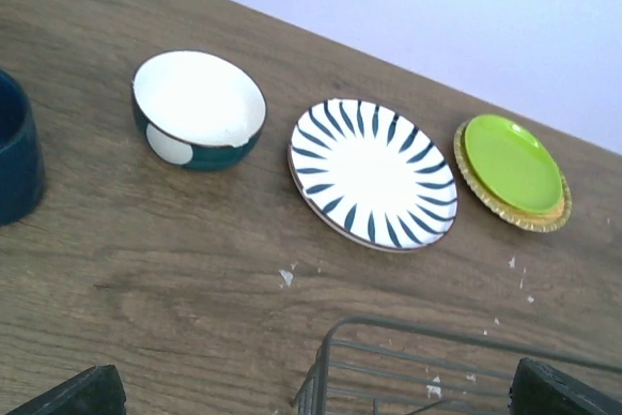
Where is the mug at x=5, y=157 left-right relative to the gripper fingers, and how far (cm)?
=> left: 19.3 centimetres
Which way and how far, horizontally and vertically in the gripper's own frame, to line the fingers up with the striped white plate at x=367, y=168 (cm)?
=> right: 5.7 centimetres / down: 5.7 centimetres
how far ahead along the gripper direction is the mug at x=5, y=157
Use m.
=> 0.182 metres
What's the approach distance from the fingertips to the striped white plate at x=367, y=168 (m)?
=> 0.385 metres
